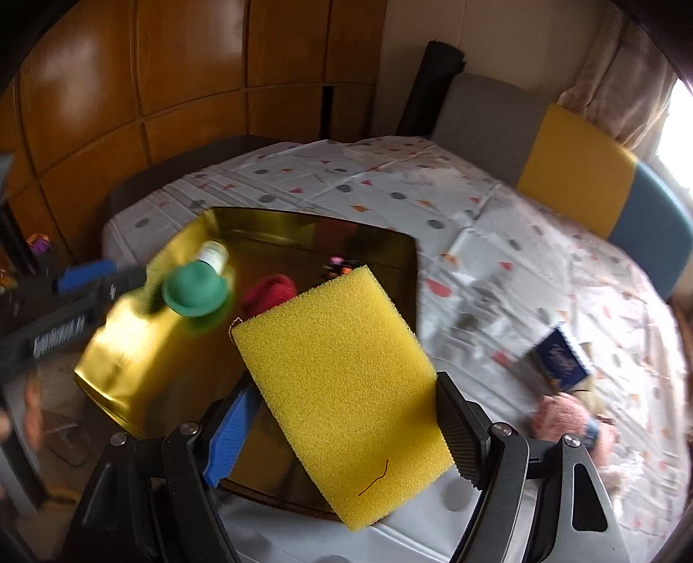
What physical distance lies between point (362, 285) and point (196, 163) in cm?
70.4

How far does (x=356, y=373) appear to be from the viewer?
102 millimetres

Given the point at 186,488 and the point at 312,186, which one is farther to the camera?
the point at 312,186

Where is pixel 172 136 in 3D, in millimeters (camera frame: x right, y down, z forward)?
(-556, -536, 603)

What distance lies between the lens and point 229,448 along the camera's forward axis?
0.246 feet

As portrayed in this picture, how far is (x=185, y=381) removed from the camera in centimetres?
20.8

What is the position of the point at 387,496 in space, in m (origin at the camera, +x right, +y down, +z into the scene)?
(0.018, 0.079, 0.087)

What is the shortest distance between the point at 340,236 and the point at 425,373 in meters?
0.232

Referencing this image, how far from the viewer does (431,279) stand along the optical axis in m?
0.319

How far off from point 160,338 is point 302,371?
0.224 meters

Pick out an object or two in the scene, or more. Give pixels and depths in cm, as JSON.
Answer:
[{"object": "blue booklet", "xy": [559, 360], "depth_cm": 22.1}, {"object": "open gold box", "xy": [130, 347], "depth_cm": 21.6}, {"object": "yellow sponge", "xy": [347, 390], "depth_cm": 9.9}]

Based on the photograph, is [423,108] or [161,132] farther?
[423,108]

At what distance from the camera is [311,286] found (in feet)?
0.962

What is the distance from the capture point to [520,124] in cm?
60.2

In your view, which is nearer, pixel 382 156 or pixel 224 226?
pixel 224 226

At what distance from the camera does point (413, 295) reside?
0.236 meters

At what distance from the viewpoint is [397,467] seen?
0.091 m
